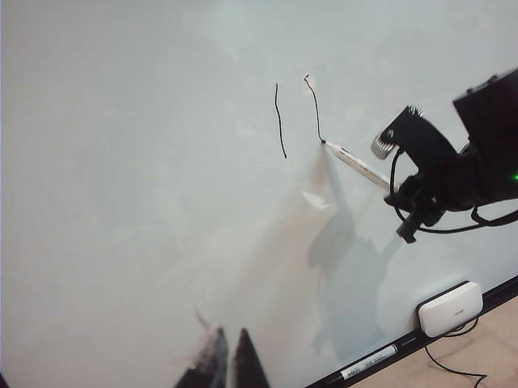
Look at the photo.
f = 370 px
Input: Give the horizontal offset in the image from the fingertips to the whiteboard at (157, 206).
Output: left 0.136 meters
Input: I need the approach-axis distance from the fingertips to the whiteboard at (157, 206).
Output: 0.347 meters
